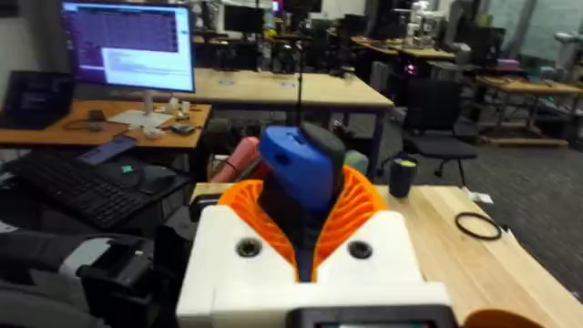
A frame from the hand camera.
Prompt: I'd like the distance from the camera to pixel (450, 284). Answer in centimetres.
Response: 63.3 centimetres.

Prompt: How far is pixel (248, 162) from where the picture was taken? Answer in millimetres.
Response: 1212 millimetres.

